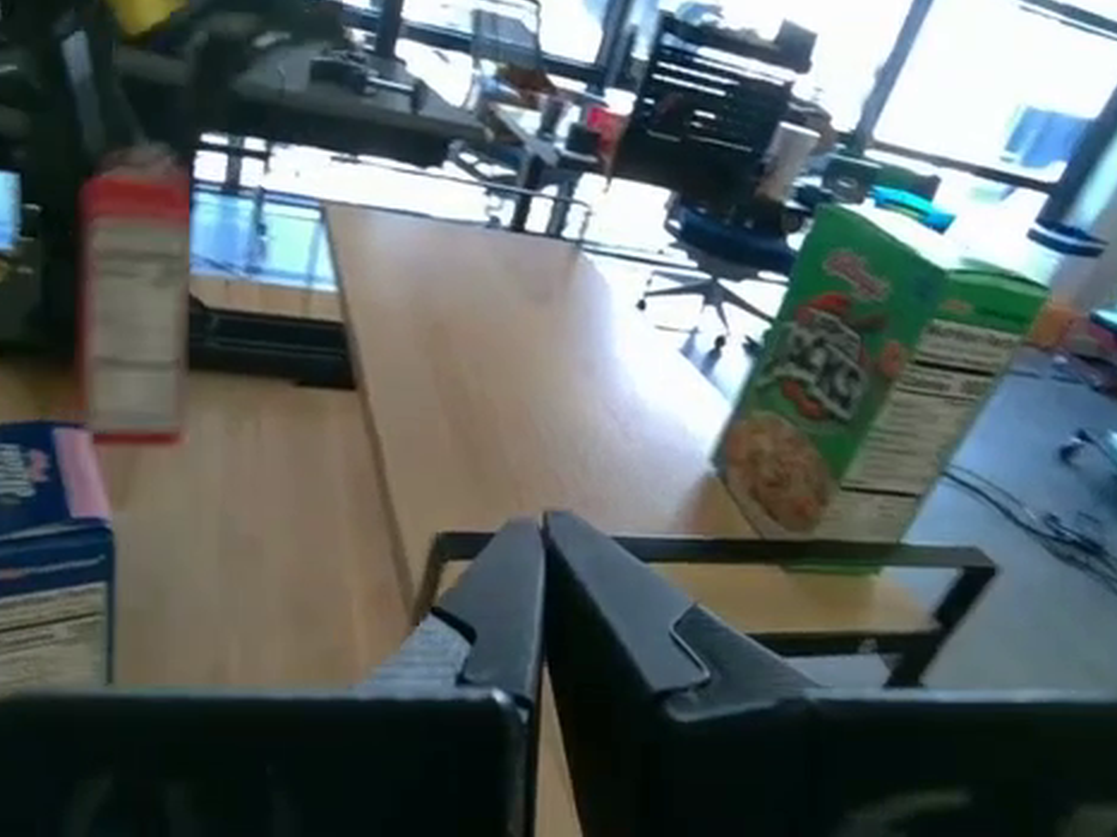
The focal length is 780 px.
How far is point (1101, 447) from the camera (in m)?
3.14
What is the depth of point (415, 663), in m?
0.06
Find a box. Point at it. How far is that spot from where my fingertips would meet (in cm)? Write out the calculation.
Where the fingertips would meet: pixel (549, 536), depth ≈ 10.9 cm
Box: pixel (902, 322), depth ≈ 24.7 cm
Ahead = object depth − fingertip depth = 24.7 − 10.9 = 13.8 cm
Right of the fingertips ≈ 12.6 cm
Down from the fingertips ≈ -4.4 cm
Distance = √(ahead² + right² + down²) = √(13.8² + 12.6² + (-4.4)²) = 19.2 cm
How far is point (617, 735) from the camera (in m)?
0.07
